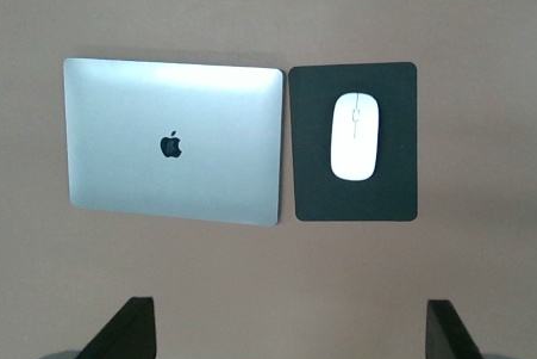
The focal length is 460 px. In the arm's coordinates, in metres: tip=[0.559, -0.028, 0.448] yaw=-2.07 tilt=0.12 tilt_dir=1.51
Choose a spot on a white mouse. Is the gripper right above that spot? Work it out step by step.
White mouse: pixel (356, 110)
Going straight down, the gripper lands at: (348, 149)
Gap right in the image ≈ 0.012 m
Gap up in the image ≈ 0.050 m
Image right, in the arm's axes = (cos(yaw), sin(yaw)) = (cos(-2.07), sin(-2.07)) = (-0.479, -0.878)
Image up, in the arm's axes = (-sin(yaw), cos(yaw)) = (0.878, -0.479)
Move = gap right × image right + gap up × image up = 0.012 × (-0.479, -0.878) + 0.050 × (0.878, -0.479) = (0.038, -0.034) m
New position = tip + move = (0.559, -0.028) + (0.038, -0.034) = (0.597, -0.062) m
Length of the move = √(0.038² + (-0.034)²) = 0.051 m
Lined up (within 0.02 m)? 0.051 ≥ 0.02, so no
